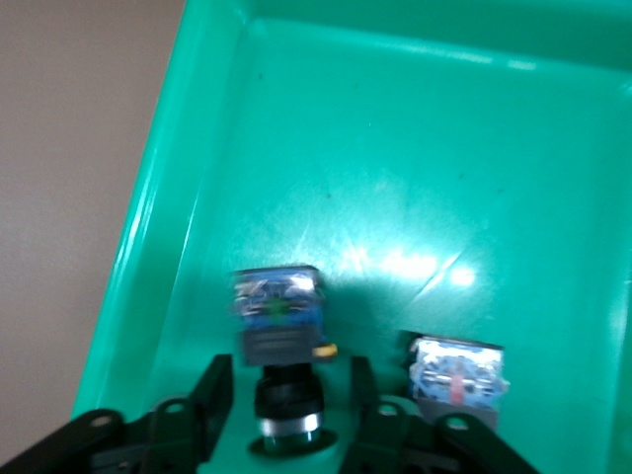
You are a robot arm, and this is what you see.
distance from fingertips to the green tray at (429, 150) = 12.7 cm
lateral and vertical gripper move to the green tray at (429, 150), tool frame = 6.7 cm to the right, 10.0 cm up
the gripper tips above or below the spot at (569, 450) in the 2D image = above
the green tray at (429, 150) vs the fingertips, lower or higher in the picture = higher
